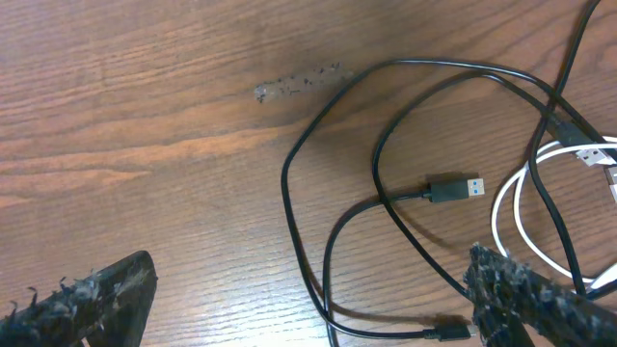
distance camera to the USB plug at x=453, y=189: 23 cm.
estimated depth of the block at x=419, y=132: No block visible.
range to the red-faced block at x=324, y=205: Red-faced block not visible.
